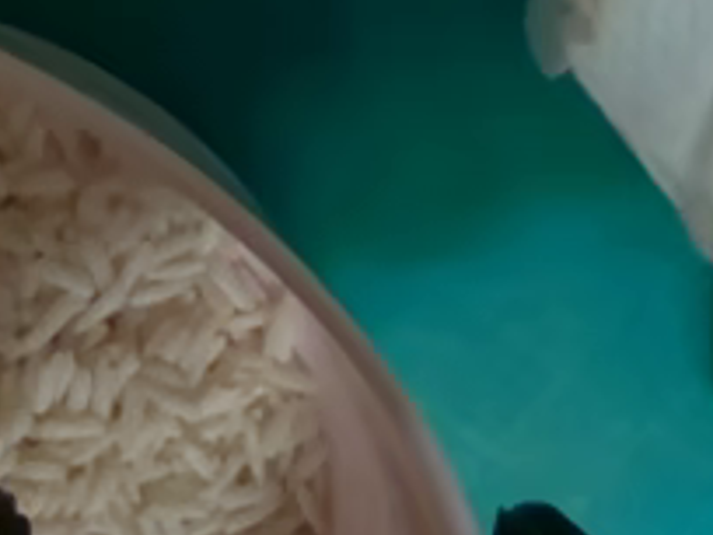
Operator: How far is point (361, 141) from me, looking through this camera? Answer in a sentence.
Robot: Point (361, 141) appears at a camera distance of 118mm.
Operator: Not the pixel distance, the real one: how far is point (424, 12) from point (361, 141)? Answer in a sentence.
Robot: Point (361, 141) lies at a distance from point (424, 12) of about 15mm.
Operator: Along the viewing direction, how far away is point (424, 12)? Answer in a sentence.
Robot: The distance from the camera to point (424, 12) comes out to 113mm.
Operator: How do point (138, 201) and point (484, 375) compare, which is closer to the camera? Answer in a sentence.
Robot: Of point (138, 201) and point (484, 375), the shallower in depth is point (138, 201).
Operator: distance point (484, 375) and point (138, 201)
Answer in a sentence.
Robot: Between point (484, 375) and point (138, 201), the distance is 46mm.
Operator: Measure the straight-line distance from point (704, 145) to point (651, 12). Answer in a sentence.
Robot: From point (704, 145) to point (651, 12) it is 8mm.
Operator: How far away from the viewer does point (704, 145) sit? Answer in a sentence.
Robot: The distance from the camera to point (704, 145) is 63mm.
